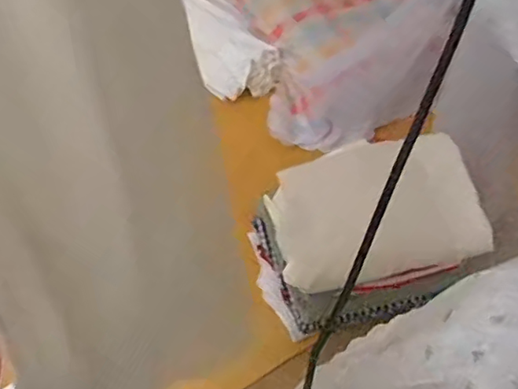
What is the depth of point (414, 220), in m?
0.76
